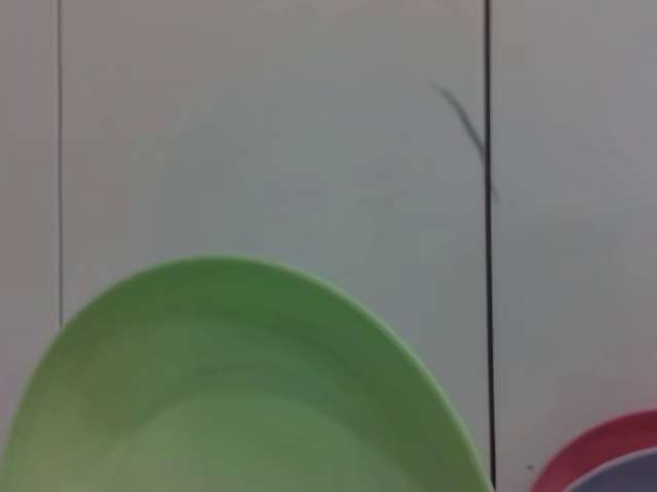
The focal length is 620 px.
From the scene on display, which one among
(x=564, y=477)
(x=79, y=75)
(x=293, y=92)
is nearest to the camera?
(x=564, y=477)

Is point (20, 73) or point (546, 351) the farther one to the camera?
point (20, 73)

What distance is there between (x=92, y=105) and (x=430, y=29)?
12.15 inches

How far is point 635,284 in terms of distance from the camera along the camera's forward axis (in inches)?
15.88

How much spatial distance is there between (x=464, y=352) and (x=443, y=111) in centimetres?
17.3

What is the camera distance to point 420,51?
454 millimetres

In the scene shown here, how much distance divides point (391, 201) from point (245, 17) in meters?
0.195

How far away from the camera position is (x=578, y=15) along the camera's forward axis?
41.5 cm

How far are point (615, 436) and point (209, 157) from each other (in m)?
0.363

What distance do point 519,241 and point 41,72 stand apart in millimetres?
459

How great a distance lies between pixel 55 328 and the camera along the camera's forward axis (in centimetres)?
58.3

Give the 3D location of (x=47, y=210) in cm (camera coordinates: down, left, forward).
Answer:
(-3.4, 26.8, 58.5)

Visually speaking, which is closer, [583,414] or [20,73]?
[583,414]

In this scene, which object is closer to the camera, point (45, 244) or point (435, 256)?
point (435, 256)

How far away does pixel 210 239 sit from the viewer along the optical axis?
1.705 feet

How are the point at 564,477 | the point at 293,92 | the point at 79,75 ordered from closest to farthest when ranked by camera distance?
1. the point at 564,477
2. the point at 293,92
3. the point at 79,75

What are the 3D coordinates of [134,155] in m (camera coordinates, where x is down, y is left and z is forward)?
(-0.081, 0.175, 0.547)

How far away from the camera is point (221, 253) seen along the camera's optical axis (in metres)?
0.515

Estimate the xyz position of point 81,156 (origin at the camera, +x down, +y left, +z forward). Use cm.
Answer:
(-8.3, 23.0, 56.8)

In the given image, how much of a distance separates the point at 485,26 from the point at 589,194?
138 millimetres

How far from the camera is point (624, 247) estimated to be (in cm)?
40.6

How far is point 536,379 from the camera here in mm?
425

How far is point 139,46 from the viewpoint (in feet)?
1.788
